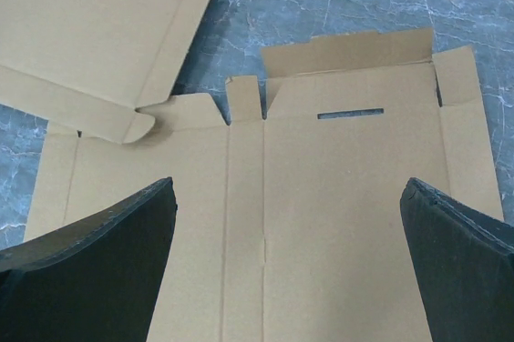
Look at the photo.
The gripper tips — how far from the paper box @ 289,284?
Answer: Approximately 14.3 centimetres.
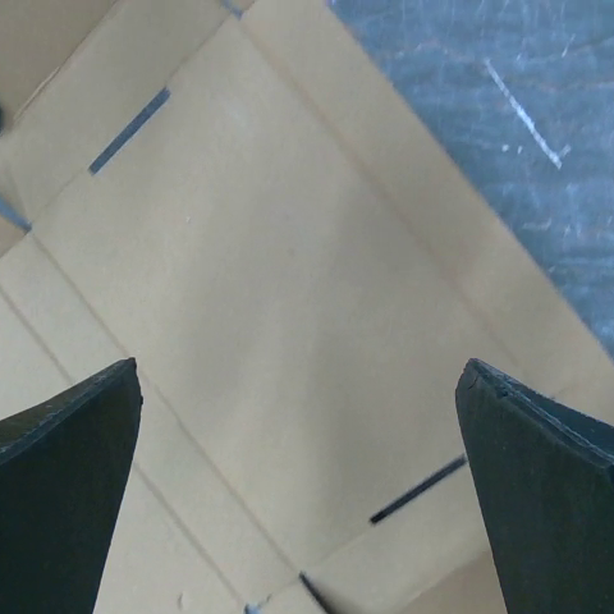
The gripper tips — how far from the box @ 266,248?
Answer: Approximately 11.6 centimetres.
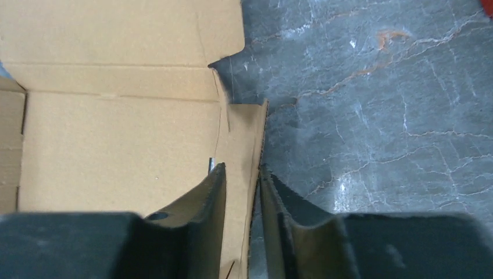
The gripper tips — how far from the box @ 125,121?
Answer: Approximately 11.4 centimetres.
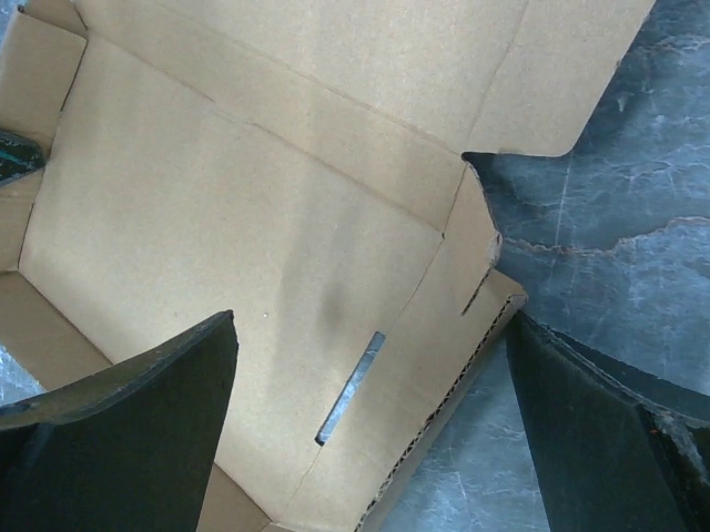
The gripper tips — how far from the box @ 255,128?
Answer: Approximately 9.5 centimetres.
